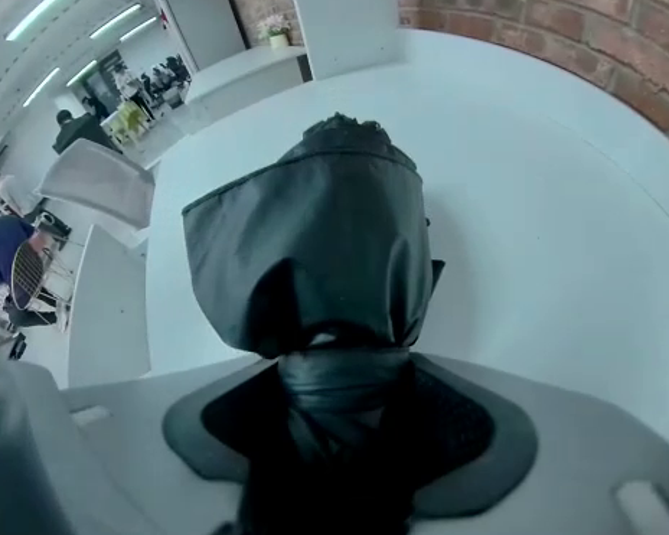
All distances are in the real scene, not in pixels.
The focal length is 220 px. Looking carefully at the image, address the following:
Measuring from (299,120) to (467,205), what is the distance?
0.951 feet

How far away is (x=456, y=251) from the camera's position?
183 mm

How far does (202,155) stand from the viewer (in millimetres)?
324

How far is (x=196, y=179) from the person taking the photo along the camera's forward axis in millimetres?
294

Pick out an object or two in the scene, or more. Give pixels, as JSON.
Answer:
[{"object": "folded umbrella", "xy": [316, 247]}]

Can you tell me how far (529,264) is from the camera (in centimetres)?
16.3

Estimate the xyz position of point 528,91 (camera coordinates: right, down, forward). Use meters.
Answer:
(0.312, -0.279, 0.211)

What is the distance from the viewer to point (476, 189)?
0.20 m

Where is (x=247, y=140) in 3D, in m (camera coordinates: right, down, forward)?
(-0.145, -0.204, 0.311)

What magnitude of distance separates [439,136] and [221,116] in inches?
37.83

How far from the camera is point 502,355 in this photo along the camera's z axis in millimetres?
144

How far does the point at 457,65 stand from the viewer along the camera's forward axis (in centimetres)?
28.7

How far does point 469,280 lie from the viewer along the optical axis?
0.564ft

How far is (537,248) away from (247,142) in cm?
41.5

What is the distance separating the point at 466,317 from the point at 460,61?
470 mm

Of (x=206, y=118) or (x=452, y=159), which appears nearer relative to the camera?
(x=452, y=159)

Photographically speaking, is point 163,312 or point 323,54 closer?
point 163,312

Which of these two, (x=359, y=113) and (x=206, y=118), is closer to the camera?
(x=359, y=113)
